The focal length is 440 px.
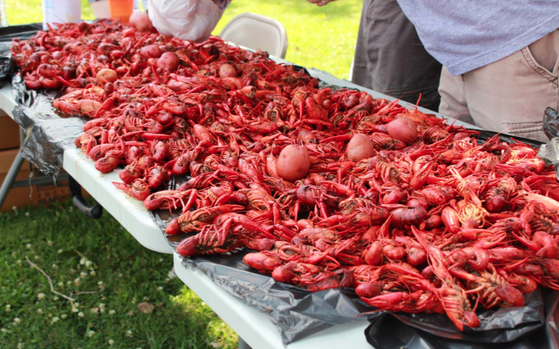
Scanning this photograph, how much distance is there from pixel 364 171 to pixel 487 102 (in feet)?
3.40

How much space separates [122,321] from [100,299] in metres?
0.25

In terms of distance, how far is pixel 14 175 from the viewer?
2877 millimetres

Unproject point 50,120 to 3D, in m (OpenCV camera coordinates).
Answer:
(-1.11, -0.26, 2.11)

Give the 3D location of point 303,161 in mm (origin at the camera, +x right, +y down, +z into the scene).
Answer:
(88, -48, 1563)

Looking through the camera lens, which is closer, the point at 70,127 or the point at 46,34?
the point at 70,127

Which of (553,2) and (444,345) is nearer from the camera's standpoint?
(444,345)

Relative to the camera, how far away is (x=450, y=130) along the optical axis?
196cm

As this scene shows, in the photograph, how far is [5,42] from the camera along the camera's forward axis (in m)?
3.35

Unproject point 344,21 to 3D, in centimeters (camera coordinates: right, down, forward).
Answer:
(149, -347, 991)

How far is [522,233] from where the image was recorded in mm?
1188

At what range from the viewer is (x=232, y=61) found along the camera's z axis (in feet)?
8.79

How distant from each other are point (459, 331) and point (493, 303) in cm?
12

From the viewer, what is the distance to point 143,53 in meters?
2.67

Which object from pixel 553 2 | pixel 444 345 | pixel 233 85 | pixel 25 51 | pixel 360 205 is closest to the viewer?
pixel 444 345

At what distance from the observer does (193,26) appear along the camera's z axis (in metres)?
2.71

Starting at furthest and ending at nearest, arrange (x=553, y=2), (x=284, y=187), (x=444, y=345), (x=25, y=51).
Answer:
1. (x=25, y=51)
2. (x=553, y=2)
3. (x=284, y=187)
4. (x=444, y=345)

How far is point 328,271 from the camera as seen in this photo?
3.64ft

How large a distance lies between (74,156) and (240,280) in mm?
1077

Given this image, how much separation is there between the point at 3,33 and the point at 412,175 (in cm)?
361

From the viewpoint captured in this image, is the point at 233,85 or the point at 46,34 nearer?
the point at 233,85

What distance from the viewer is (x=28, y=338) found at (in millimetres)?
2381

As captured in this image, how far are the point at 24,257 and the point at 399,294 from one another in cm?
283
